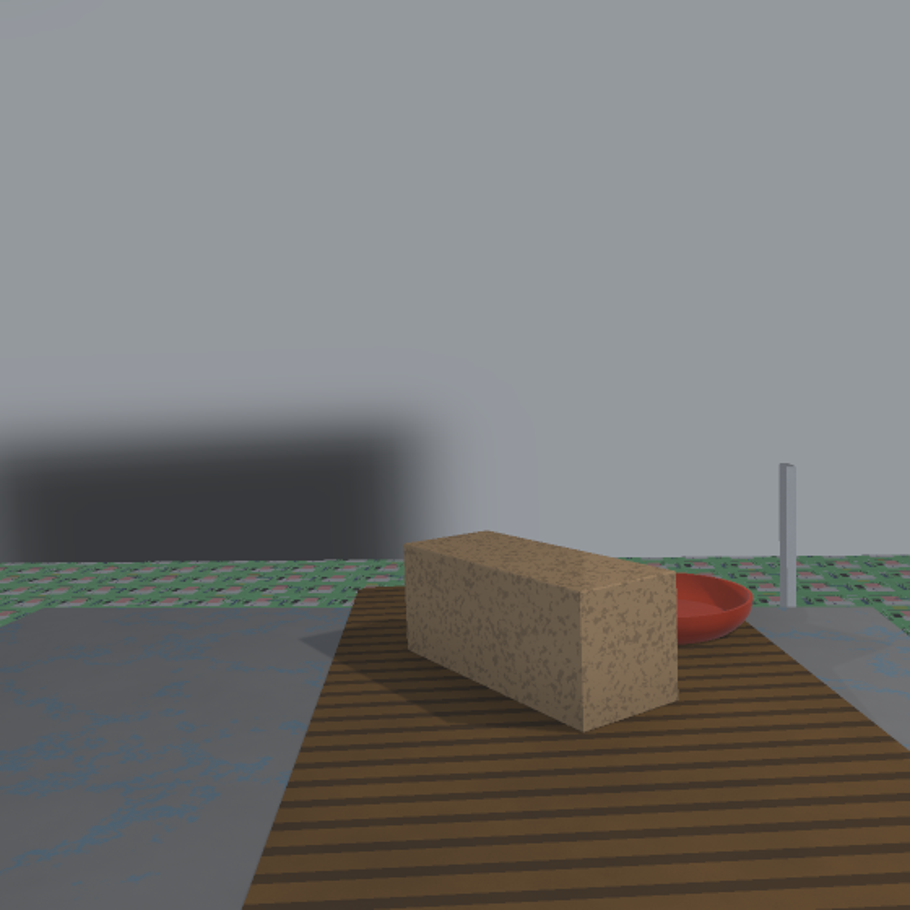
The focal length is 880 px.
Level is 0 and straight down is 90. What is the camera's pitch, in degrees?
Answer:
5 degrees
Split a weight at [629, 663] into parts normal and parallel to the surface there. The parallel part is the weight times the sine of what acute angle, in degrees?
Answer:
90 degrees
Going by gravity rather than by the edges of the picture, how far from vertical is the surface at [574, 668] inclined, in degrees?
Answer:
0 degrees
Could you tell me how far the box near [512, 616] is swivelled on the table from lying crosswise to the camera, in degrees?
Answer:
57 degrees
